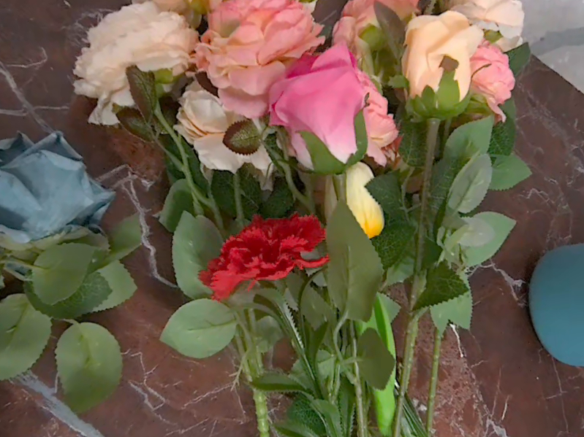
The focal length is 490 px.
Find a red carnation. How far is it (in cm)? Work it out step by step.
Position in the image: (266, 249)
Opposite edges: (201, 271), (323, 229)
Size in the image = √((323 - 201)² + (271 - 229)²) = 129 px
Real size ≈ 6.8 cm
Depth = focal length · real size / size in the image = 490 · 6.8 / 129 = 25.8 cm
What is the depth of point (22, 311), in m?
0.27
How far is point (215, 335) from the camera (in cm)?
28.6
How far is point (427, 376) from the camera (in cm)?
38.4
